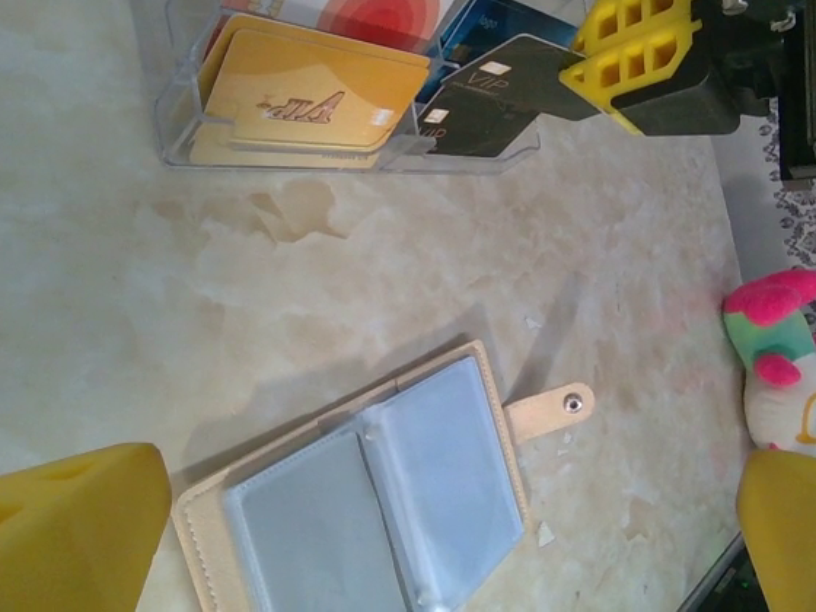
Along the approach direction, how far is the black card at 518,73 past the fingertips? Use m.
0.176 m forward.
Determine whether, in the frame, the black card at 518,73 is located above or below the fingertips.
Above.
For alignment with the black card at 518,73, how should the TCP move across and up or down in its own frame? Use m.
0.027 m right / 0.040 m up.
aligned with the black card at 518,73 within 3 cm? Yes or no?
no
